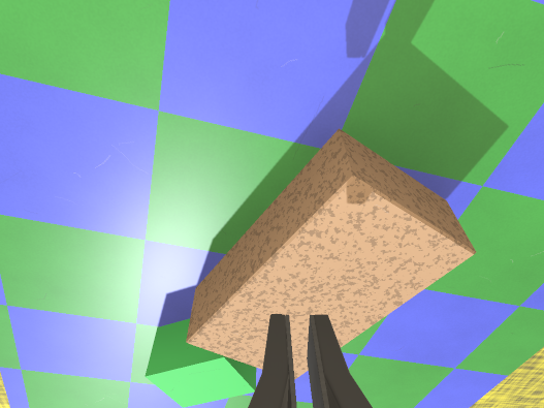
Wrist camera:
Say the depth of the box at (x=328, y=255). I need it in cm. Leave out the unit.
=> 12.9
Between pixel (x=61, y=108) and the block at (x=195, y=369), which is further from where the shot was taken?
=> block at (x=195, y=369)
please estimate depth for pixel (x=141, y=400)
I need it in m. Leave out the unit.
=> 0.250
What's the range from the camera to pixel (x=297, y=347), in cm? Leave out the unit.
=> 16.3
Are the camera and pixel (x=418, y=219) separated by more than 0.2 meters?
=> no
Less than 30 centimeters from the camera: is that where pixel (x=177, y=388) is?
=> yes
